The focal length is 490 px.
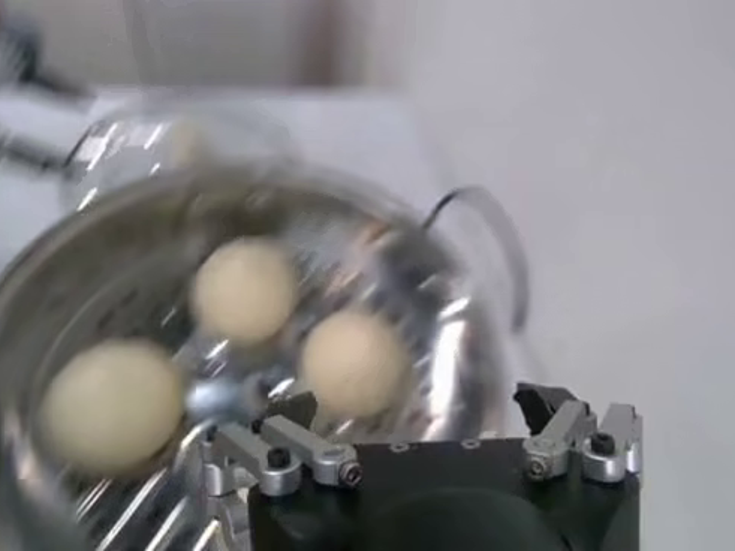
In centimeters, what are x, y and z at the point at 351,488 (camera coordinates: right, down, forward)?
(-0.5, 6.2, 14.3)

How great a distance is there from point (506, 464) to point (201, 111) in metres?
0.669

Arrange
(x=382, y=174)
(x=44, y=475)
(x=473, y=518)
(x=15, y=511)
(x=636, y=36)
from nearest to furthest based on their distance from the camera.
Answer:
(x=473, y=518) → (x=15, y=511) → (x=44, y=475) → (x=636, y=36) → (x=382, y=174)

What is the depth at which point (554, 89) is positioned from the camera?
48.1cm

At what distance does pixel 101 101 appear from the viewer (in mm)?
675

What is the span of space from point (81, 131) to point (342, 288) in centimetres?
48.0

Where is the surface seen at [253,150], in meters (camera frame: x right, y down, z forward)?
(-0.151, -0.166, 0.669)

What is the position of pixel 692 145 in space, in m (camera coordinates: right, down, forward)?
(0.243, -0.097, 0.356)

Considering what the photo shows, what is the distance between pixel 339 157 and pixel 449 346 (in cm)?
43.5

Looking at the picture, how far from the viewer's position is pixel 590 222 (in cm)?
45.4

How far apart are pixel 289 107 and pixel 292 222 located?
1.316 feet

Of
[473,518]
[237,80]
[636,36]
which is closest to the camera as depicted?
[473,518]

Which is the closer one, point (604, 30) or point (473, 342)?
point (473, 342)

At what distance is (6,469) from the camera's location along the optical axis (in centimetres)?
26.1

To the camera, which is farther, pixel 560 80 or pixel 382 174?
pixel 382 174

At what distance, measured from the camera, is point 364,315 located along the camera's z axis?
1.119ft

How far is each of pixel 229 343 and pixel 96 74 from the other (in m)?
0.883

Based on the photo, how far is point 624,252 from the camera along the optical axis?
422 mm

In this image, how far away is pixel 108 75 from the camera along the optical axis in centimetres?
99.3

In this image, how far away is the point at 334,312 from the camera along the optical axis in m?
0.380

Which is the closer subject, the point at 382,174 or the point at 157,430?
the point at 157,430

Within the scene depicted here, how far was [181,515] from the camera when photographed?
0.962ft

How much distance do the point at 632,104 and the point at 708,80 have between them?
0.064m
